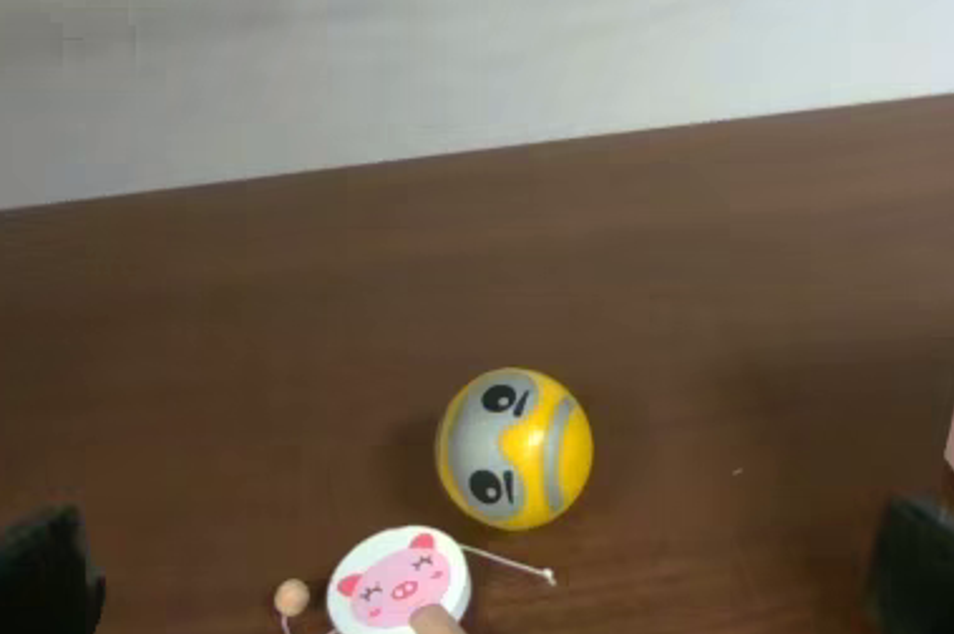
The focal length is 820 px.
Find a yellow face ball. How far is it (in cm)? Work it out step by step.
Position in the image: (514, 449)
Endpoints: (514, 368), (514, 529)
Apparent span = 529 - 368 = 161 px
Physical span ≈ 5.6 cm
Depth = focal length · physical span / apparent span = 820 · 5.6 / 161 = 28.5 cm
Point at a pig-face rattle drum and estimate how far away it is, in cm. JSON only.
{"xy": [401, 582], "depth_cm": 28.4}
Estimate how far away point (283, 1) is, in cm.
58.4
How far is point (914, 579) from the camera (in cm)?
8.7
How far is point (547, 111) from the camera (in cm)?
62.9
